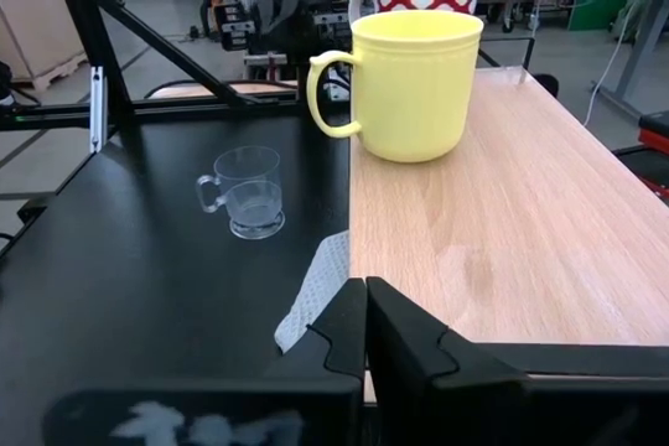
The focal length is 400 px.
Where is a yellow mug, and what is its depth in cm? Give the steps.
Location: (413, 84)
Endpoints: (310, 65), (469, 95)
Size in pixels = √((469 - 310)² + (95 - 65)²) = 162 px
True size ≈ 11.1 cm
Depth = focal length · true size / size in pixels = 400 · 11.1 / 162 = 27.4 cm
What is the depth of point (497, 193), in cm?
26.4
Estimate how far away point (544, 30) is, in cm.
391.0
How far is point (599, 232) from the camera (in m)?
0.23
